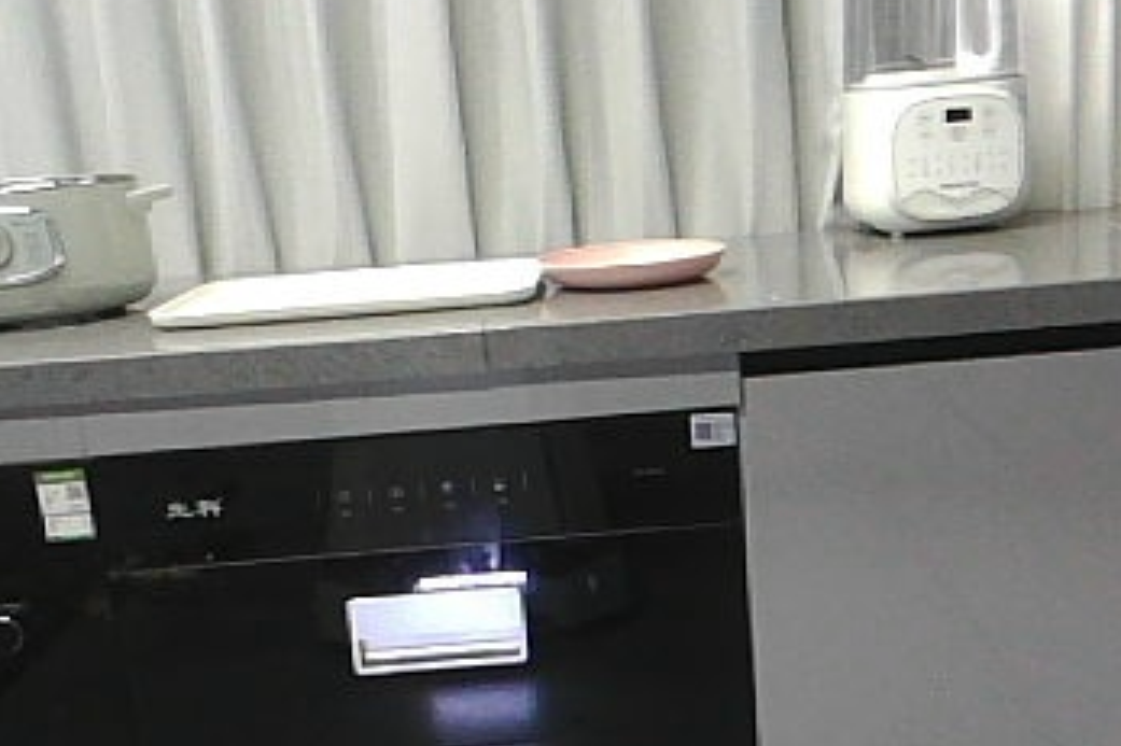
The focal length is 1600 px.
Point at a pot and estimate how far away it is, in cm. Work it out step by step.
Location: (11, 250)
Edges: (15, 178), (29, 320)
Size in the image = √((29 - 15)² + (320 - 178)²) = 143 px
Physical size ≈ 13.7 cm
Distance from the camera = focal length × physical size / size in the image = 1600 × 13.7 / 143 = 153.3 cm
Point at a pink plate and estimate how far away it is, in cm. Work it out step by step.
Location: (650, 263)
Edges: (544, 271), (718, 257)
Size in the image = √((718 - 544)² + (271 - 257)²) = 175 px
Physical size ≈ 17.3 cm
Distance from the camera = focal length × physical size / size in the image = 1600 × 17.3 / 175 = 158.2 cm
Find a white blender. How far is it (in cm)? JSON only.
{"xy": [938, 95], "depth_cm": 177.0}
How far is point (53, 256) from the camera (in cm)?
157.7
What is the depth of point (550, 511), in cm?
147.3
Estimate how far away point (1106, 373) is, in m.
1.441
